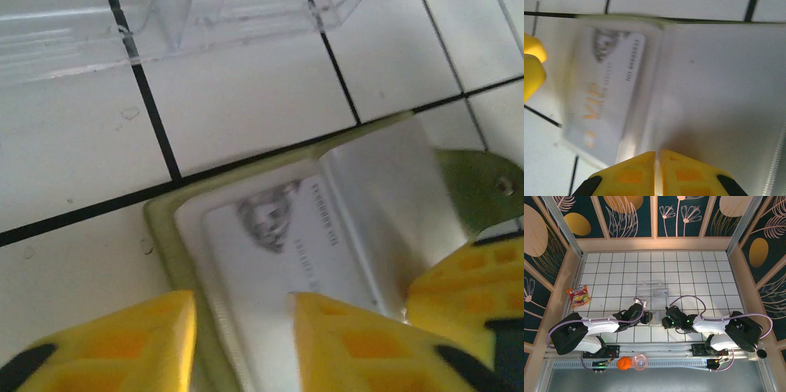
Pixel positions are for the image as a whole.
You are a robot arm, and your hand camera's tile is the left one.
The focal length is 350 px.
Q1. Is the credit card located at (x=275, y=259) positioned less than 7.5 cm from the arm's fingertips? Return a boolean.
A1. true

